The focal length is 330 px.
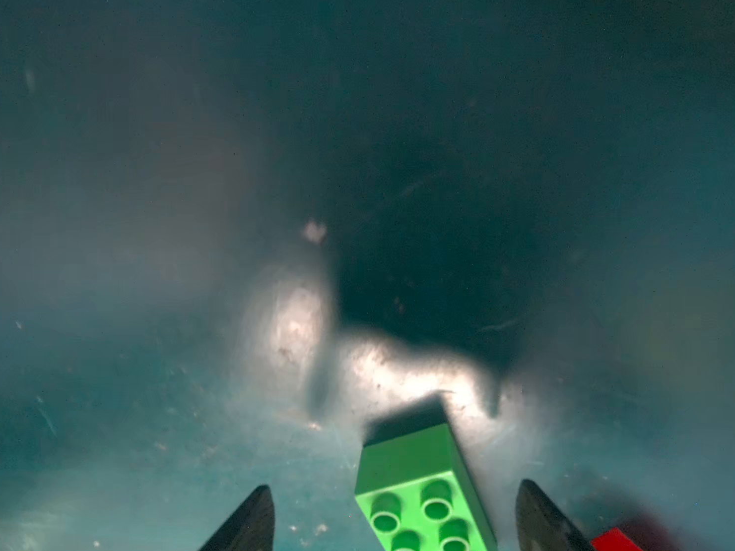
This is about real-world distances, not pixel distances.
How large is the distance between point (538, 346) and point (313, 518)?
10.8cm

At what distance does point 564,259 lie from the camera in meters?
0.088

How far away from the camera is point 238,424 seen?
0.121 m

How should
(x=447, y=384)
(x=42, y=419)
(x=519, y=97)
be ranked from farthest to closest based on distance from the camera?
(x=42, y=419)
(x=447, y=384)
(x=519, y=97)

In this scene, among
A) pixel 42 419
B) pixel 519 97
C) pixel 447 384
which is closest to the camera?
pixel 519 97

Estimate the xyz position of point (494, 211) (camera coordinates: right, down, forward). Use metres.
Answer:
(0.034, -0.015, 0.087)

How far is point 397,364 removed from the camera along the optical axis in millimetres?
105

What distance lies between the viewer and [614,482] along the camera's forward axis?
107 mm

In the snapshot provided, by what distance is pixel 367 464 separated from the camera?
0.107m

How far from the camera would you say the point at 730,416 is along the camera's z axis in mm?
94

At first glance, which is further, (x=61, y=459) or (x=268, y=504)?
(x=61, y=459)

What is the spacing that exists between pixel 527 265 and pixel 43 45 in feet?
0.432

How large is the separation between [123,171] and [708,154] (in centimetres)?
14.9

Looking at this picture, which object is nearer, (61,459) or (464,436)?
(464,436)

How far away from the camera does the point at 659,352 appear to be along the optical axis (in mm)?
92

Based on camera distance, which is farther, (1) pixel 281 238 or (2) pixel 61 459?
(2) pixel 61 459

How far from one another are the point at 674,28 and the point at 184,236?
0.421ft

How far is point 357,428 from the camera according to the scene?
0.114m

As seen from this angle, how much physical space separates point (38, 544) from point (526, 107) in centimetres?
25.8

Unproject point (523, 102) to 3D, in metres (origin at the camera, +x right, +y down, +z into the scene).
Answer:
(0.037, -0.038, 0.080)

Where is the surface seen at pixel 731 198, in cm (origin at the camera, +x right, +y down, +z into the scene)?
(9.1, -1.8, 7.8)

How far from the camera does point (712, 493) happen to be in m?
0.103

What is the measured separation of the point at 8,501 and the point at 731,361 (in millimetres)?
280
